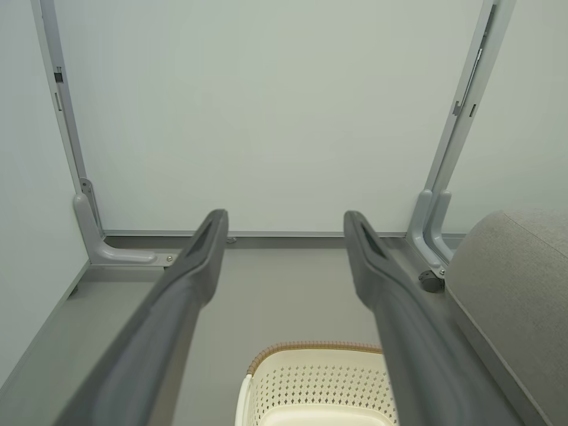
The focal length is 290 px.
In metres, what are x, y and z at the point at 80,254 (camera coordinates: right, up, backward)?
(-0.468, -0.096, -0.647)

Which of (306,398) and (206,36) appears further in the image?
(206,36)

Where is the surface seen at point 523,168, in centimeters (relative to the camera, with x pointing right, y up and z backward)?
(75.2, 13.8, -89.8)

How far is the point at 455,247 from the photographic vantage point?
0.951 meters

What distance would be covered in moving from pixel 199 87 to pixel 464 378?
0.719 meters

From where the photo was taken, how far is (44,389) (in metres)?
0.506

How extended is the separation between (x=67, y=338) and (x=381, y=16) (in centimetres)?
99.1

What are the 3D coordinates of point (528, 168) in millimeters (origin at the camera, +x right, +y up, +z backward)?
(768, 140, -899)

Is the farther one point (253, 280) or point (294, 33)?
point (253, 280)

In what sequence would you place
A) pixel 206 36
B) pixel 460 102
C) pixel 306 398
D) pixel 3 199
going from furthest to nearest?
pixel 460 102 > pixel 206 36 > pixel 306 398 > pixel 3 199

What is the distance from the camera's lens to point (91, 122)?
65.5 centimetres

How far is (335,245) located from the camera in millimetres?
985

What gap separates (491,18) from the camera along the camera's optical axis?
2.243ft

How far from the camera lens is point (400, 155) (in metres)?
0.820

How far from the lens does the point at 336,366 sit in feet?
1.625

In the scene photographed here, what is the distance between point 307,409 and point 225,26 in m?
0.777

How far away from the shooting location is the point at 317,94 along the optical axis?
70.6 centimetres

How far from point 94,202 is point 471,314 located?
3.072 feet

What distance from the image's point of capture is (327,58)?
0.667 metres

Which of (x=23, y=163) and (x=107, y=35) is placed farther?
(x=107, y=35)

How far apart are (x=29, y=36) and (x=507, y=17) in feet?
3.341

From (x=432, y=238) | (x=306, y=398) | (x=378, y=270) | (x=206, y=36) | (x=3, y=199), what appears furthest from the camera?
(x=432, y=238)

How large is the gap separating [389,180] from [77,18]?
2.787 feet
